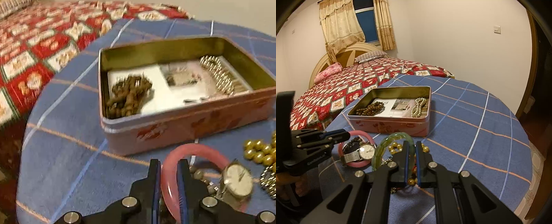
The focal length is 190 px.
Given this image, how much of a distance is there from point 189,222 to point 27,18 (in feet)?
3.986

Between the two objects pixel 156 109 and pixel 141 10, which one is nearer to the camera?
pixel 156 109

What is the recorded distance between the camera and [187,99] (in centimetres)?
23.6

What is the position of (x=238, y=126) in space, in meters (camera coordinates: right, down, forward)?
(0.112, 0.016, 0.192)

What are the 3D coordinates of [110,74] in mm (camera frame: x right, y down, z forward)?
(-42, -56, 282)

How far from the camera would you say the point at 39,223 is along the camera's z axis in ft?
0.407

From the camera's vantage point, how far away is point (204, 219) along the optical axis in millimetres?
66

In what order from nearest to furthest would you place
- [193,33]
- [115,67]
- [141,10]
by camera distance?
[115,67] → [193,33] → [141,10]

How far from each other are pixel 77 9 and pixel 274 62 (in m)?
0.771

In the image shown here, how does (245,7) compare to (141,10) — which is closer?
(141,10)

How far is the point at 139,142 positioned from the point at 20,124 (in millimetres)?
254

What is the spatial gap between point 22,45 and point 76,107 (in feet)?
1.229

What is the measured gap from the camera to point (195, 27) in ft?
1.322

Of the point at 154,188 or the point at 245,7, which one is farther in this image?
the point at 245,7

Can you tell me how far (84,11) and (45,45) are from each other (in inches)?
12.57

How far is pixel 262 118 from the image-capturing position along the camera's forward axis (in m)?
0.194

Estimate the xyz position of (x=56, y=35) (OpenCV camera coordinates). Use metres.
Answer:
(-0.224, -0.201, 0.444)

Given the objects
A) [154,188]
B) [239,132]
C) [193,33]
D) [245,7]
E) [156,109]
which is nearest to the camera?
[154,188]

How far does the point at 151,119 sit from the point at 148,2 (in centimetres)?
178.8

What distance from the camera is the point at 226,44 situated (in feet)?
0.889

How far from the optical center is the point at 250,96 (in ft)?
0.541

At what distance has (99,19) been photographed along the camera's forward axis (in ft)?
1.617

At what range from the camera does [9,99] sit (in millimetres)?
299
